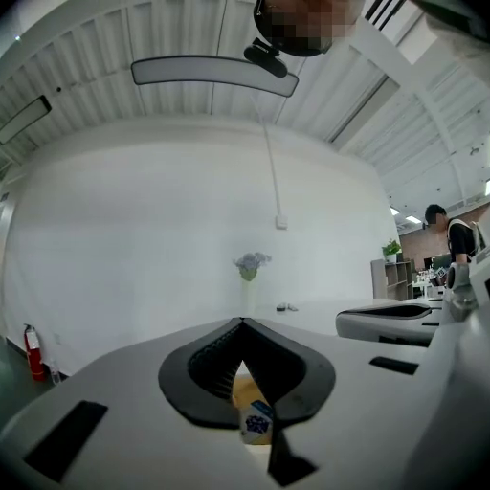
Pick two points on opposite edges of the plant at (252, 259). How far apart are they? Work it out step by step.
Actual size ≈ 14.0 cm
Opposite edges: (240, 273), (260, 252)
Size in pixels = √((260 − 240)² + (273 − 252)²) = 29 px
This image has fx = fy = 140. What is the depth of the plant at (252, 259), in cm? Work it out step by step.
Distance = focal length × actual size / size in pixels = 140 × 14.0 / 29 = 67.6 cm
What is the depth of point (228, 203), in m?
1.01
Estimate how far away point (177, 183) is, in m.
0.97
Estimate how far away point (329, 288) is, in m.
1.01
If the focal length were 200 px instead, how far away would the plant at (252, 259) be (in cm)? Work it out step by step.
Distance = focal length × actual size / size in pixels = 200 × 14.0 / 29 = 96.6 cm
